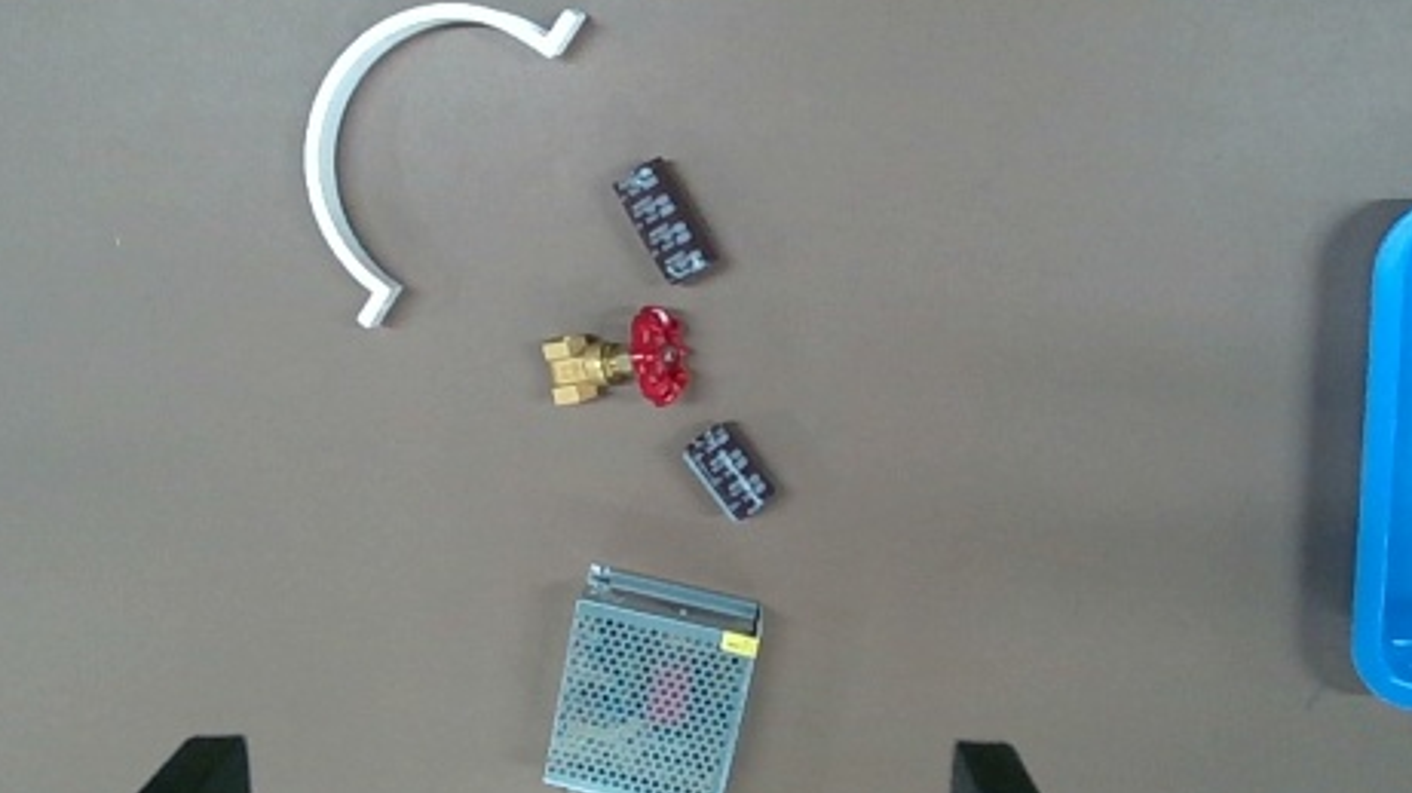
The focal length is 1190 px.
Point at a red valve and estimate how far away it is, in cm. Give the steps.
Position in the image: (660, 359)
Edges: (658, 307), (658, 405)
Size in pixels = 405 - 307 = 98 px
True size ≈ 5.0 cm
Depth = focal length * true size / size in pixels = 1190 * 5.0 / 98 = 60.7 cm
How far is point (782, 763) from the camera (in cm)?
67.4
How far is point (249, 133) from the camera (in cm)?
64.4
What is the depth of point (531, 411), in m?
0.655
